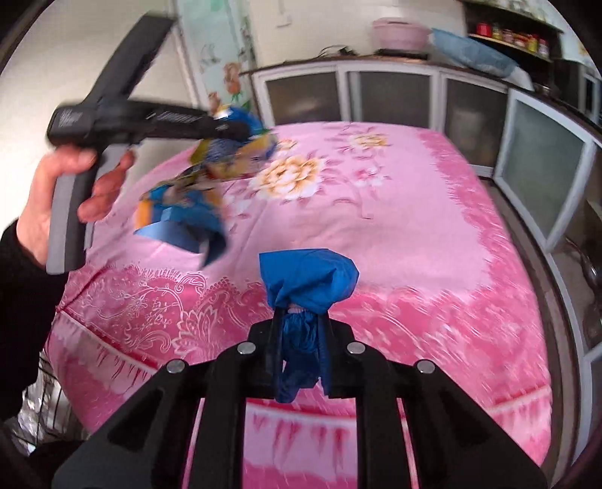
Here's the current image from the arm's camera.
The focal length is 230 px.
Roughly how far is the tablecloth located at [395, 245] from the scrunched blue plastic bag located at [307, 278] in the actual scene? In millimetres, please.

~185 mm

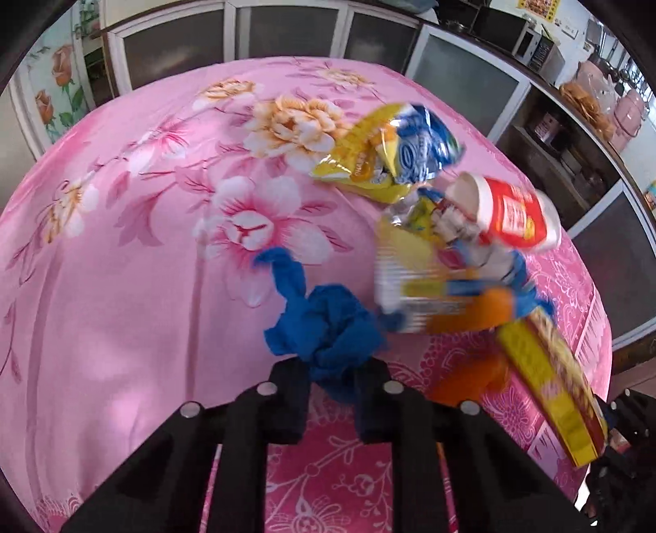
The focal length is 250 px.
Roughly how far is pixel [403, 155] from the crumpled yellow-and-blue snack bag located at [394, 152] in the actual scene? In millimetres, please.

~6 mm

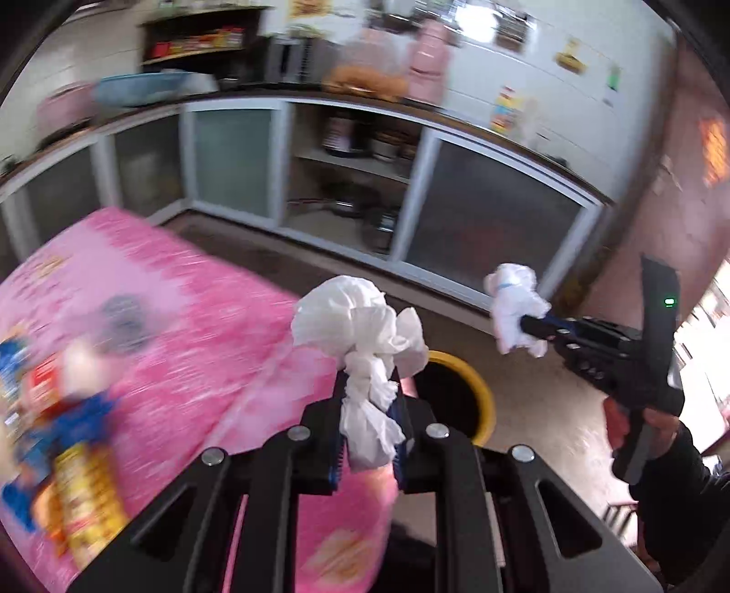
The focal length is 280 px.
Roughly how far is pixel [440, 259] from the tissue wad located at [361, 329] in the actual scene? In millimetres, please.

~971 mm

